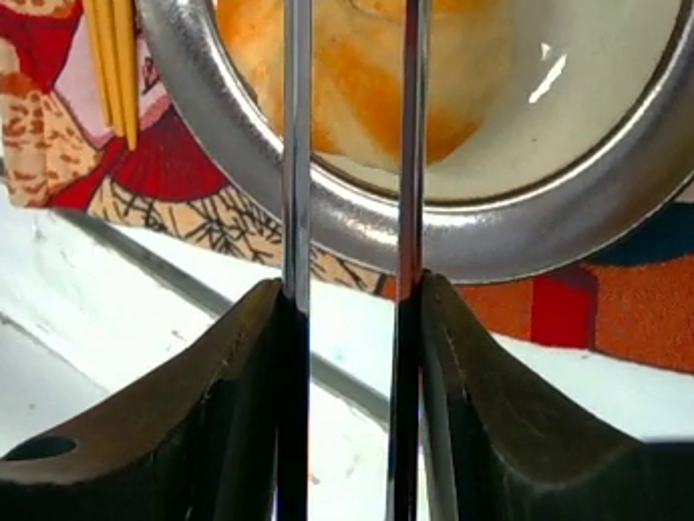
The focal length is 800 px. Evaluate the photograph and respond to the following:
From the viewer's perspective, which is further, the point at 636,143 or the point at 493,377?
the point at 636,143

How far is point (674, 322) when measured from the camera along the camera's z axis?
10.38 inches

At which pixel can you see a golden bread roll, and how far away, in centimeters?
[459,19], 21.8 centimeters

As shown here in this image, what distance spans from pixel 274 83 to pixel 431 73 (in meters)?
0.07

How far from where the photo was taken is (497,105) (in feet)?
0.80

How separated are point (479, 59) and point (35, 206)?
0.26 m

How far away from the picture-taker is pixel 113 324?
42.8cm

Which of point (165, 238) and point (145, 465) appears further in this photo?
point (165, 238)

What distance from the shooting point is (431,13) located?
0.705ft

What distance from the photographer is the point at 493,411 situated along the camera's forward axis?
84mm

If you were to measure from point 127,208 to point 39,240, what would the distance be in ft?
0.28

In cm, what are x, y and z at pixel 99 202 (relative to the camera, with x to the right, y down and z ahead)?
(-11.8, -2.8, 38.4)

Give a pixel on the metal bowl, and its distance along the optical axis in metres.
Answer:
[509, 244], 0.256 metres

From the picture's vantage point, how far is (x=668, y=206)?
24.8 centimetres

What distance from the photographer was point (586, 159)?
240 mm

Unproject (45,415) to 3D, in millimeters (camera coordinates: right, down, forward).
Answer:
(-186, 95, 509)

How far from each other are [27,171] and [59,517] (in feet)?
1.23

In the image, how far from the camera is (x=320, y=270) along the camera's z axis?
1.099 feet

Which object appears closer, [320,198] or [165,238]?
[320,198]
